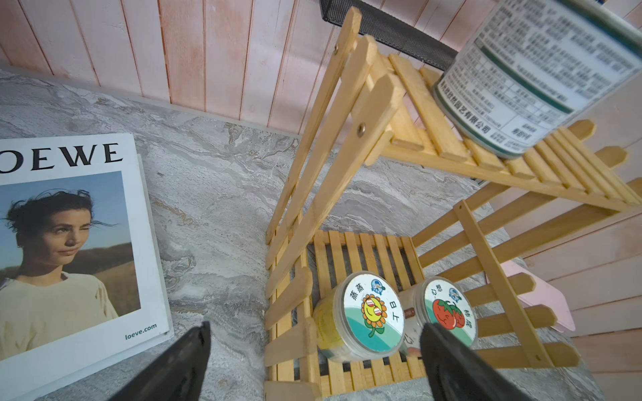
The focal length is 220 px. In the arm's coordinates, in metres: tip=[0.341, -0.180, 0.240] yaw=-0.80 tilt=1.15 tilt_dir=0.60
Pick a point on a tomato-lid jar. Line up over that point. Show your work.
Tomato-lid jar: pixel (433, 301)
Spot straight below the gripper: (249, 367)
Error right in the image: about 0.195 m
Error up in the image: about 0.059 m
Image right, in the arm's axes = (cos(yaw), sin(yaw)) = (cos(-0.80), sin(-0.80)) = (0.697, -0.717)
Image up, in the arm's axes = (-sin(yaw), cos(yaw)) = (0.717, 0.697)
Move = error right * image right + error up * image up = 0.195 * (0.697, -0.717) + 0.059 * (0.717, 0.697) = (0.178, -0.099) m
Goal = tip + move = (0.341, -0.180) + (0.178, -0.099) = (0.519, -0.279) m
Distance to move = sqrt(0.178^2 + (-0.099)^2) = 0.204 m
Lined up to begin with (within 0.02 m)? 0.204 >= 0.02, so no
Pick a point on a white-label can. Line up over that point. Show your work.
White-label can: pixel (549, 53)
Spot straight below the gripper: (249, 367)
Error right in the image: about 0.079 m
Error up in the image: about 0.095 m
Image right, in the arm's axes = (cos(yaw), sin(yaw)) = (cos(-0.80), sin(-0.80)) = (0.697, -0.717)
Image up, in the arm's axes = (-sin(yaw), cos(yaw)) = (0.717, 0.697)
Move = error right * image right + error up * image up = 0.079 * (0.697, -0.717) + 0.095 * (0.717, 0.697) = (0.123, 0.010) m
Goal = tip + move = (0.341, -0.180) + (0.123, 0.010) = (0.464, -0.170) m
Distance to move = sqrt(0.123^2 + 0.010^2) = 0.123 m
Lined up to begin with (within 0.02 m)? 0.123 >= 0.02, so no
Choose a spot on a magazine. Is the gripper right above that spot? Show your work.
Magazine: pixel (85, 305)
Spot straight below the gripper: (249, 367)
Error right in the image: about -0.165 m
Error up in the image: about 0.042 m
Image right, in the arm's axes = (cos(yaw), sin(yaw)) = (cos(-0.80), sin(-0.80)) = (0.697, -0.717)
Image up, in the arm's axes = (-sin(yaw), cos(yaw)) = (0.717, 0.697)
Move = error right * image right + error up * image up = -0.165 * (0.697, -0.717) + 0.042 * (0.717, 0.697) = (-0.085, 0.148) m
Goal = tip + move = (0.341, -0.180) + (-0.085, 0.148) = (0.256, -0.032) m
Distance to move = sqrt((-0.085)^2 + 0.148^2) = 0.171 m
Lined up (within 0.02 m)? 0.171 >= 0.02, so no
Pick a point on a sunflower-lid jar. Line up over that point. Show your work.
Sunflower-lid jar: pixel (357, 315)
Spot straight below the gripper: (249, 367)
Error right in the image: about 0.091 m
Error up in the image: about 0.038 m
Image right, in the arm's axes = (cos(yaw), sin(yaw)) = (cos(-0.80), sin(-0.80)) = (0.697, -0.717)
Image up, in the arm's axes = (-sin(yaw), cos(yaw)) = (0.717, 0.697)
Move = error right * image right + error up * image up = 0.091 * (0.697, -0.717) + 0.038 * (0.717, 0.697) = (0.091, -0.039) m
Goal = tip + move = (0.341, -0.180) + (0.091, -0.039) = (0.432, -0.219) m
Distance to move = sqrt(0.091^2 + (-0.039)^2) = 0.099 m
Lined up to begin with (within 0.02 m)? 0.099 >= 0.02, so no
